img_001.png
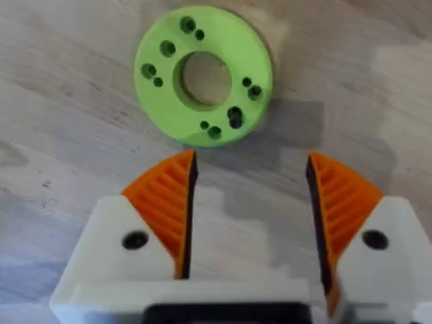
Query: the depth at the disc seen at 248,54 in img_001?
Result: 8.1 in
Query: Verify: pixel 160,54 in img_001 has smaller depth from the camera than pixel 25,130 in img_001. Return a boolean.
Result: True
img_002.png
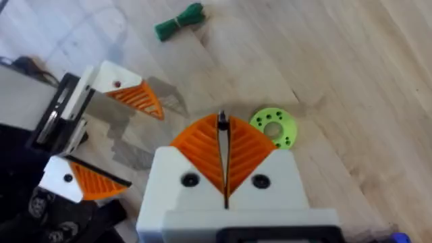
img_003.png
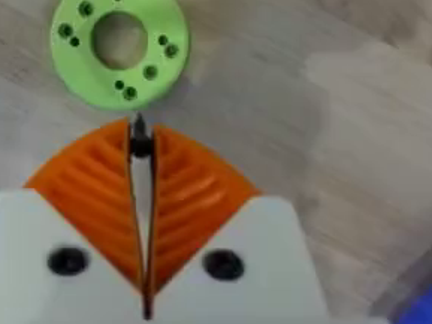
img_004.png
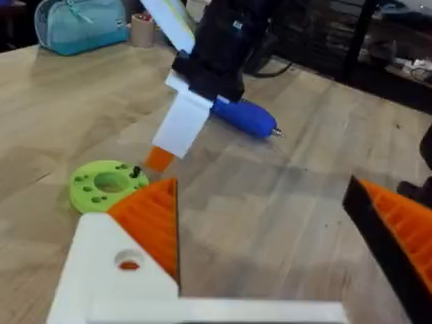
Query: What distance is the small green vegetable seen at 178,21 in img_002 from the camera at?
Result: 18.3 in
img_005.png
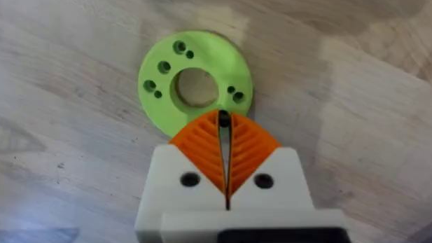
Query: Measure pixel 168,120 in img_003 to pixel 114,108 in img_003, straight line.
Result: 1.7 in
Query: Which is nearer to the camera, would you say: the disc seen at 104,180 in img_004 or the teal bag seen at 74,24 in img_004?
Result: The disc
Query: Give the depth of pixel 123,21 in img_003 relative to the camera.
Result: 14.2 in
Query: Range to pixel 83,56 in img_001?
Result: 9.5 in
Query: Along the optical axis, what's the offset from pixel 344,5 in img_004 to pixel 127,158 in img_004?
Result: -42.3 in
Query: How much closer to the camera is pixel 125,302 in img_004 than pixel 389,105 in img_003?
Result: 12.2 in
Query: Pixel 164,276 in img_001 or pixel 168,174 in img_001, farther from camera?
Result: Pixel 168,174 in img_001
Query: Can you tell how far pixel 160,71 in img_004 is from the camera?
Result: 30.1 in
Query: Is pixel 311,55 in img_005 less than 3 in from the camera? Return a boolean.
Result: False
